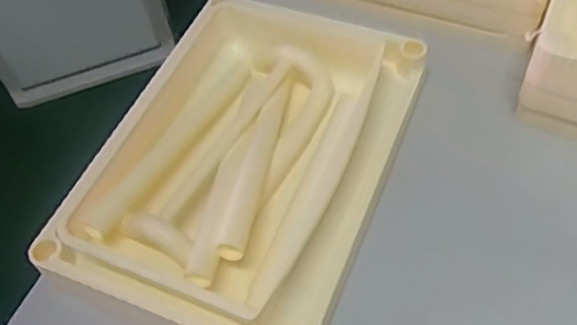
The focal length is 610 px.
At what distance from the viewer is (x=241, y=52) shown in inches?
33.02

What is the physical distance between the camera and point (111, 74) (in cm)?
199.3

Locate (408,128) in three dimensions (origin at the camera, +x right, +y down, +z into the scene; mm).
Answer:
(164, -46, 838)

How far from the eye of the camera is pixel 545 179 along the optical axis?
2.669ft

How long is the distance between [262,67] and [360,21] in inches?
7.13

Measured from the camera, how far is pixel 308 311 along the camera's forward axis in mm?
664

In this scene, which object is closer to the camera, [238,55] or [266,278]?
[266,278]

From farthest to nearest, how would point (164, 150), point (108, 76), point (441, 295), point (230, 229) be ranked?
point (108, 76), point (441, 295), point (164, 150), point (230, 229)

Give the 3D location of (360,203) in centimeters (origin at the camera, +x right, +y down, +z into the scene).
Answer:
(8.7, 4.9, 74.0)

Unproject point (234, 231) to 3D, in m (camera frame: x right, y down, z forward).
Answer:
(-0.058, 0.074, 0.673)

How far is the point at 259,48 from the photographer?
0.83 m

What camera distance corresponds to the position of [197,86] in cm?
80.0

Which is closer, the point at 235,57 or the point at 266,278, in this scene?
the point at 266,278

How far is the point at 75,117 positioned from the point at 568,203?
5.228 feet

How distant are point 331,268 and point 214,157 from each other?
19.3 cm

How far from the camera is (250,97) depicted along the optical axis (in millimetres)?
785

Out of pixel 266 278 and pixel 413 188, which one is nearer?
pixel 266 278

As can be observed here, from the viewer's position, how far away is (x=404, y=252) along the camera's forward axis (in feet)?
2.76

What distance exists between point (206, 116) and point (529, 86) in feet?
1.36

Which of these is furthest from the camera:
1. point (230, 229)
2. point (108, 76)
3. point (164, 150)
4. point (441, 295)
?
point (108, 76)

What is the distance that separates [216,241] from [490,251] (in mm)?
399

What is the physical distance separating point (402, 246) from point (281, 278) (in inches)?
8.89

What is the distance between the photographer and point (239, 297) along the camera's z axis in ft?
2.20
